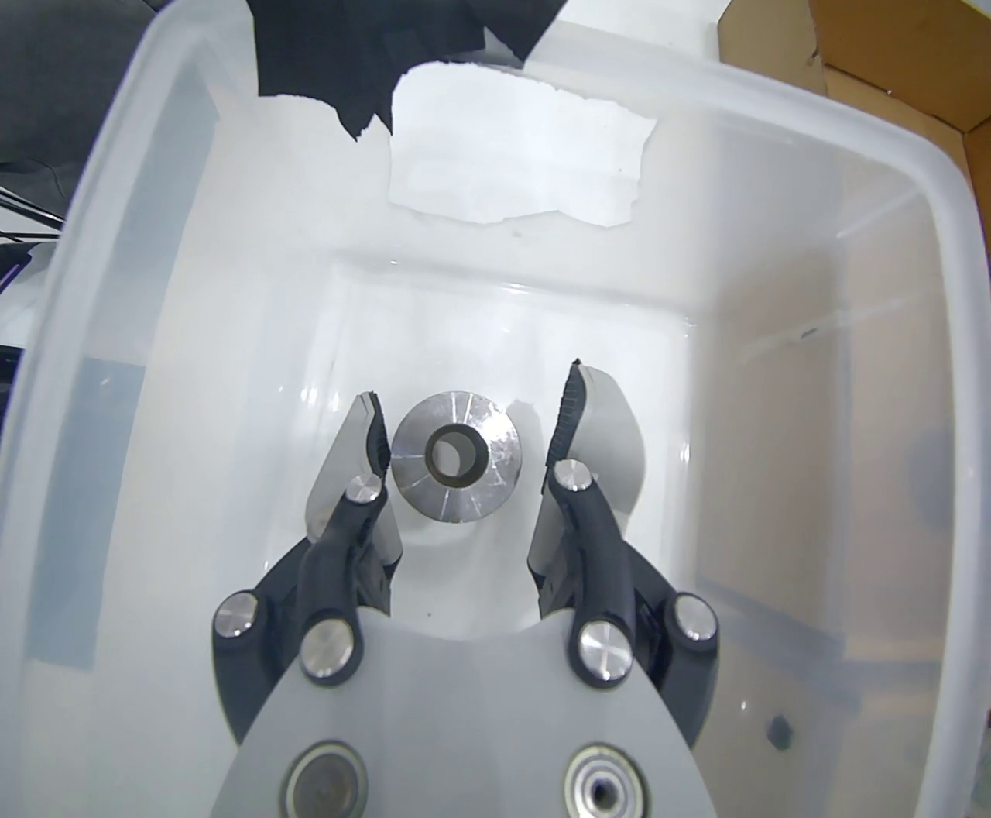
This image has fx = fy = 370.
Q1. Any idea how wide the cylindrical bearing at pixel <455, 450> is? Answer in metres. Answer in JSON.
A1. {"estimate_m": 0.037}

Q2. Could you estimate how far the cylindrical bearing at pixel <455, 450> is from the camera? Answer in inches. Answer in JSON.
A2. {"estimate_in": 4.3}

